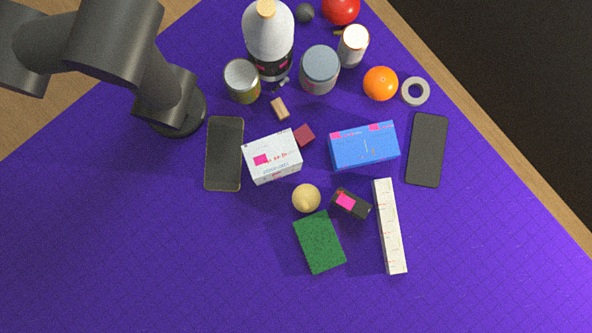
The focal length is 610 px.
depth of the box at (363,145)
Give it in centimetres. 116.3
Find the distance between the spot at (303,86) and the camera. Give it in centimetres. 122.1
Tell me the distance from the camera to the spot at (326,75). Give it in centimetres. 112.9
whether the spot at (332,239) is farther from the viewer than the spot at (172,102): yes
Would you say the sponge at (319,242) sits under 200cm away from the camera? yes
